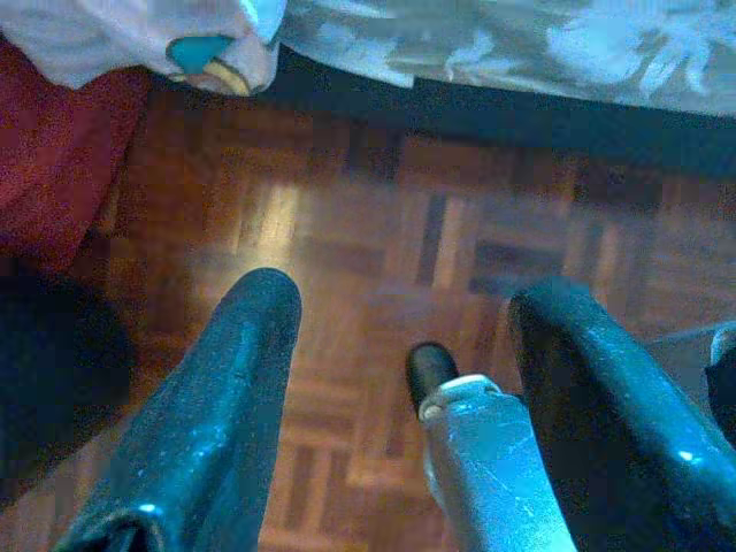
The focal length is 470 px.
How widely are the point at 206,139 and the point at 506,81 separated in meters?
0.421

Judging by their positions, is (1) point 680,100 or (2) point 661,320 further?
(2) point 661,320

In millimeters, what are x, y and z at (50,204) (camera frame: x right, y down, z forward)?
(-376, -88, 553)

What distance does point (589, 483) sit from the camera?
6.7cm

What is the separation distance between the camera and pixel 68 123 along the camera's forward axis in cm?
52.5

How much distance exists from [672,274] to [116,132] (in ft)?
2.564

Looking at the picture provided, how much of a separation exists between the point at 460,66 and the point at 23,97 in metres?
0.423

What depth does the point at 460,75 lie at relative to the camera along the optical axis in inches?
16.31

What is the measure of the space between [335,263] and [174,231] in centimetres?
23.3

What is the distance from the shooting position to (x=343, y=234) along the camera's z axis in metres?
0.660

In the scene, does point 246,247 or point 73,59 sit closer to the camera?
point 73,59

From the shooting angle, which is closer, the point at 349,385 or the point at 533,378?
the point at 533,378

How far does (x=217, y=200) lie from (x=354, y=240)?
20.0cm

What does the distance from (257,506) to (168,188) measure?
66.6 centimetres

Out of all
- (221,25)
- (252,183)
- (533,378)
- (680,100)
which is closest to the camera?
(533,378)

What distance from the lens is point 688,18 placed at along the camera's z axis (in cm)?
29.3

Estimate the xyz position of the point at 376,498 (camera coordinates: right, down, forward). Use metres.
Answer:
(0.012, 0.332, 0.707)

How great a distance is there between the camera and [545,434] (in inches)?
3.24

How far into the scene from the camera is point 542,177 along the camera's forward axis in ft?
2.126

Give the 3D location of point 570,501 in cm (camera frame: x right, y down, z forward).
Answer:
(3.1, 3.5, 7.3)

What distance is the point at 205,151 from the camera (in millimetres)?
650

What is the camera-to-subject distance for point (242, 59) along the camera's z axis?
0.327 meters

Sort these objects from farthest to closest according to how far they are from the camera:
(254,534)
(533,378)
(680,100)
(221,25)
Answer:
(680,100) → (221,25) → (533,378) → (254,534)
